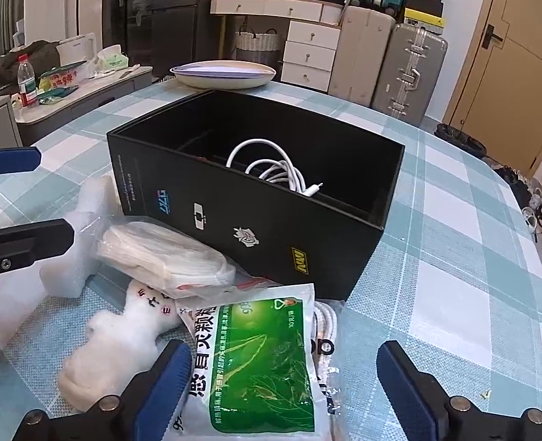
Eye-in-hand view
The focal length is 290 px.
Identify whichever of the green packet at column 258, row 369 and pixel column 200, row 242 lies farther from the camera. Pixel column 200, row 242
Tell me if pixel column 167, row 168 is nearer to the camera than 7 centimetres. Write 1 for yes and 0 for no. 0
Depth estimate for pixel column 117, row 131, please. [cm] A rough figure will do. 17 centimetres
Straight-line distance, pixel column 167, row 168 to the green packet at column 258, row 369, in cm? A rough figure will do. 12 centimetres
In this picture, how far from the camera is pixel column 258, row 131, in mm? 251 millimetres
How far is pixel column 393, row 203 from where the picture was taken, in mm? 272 millimetres
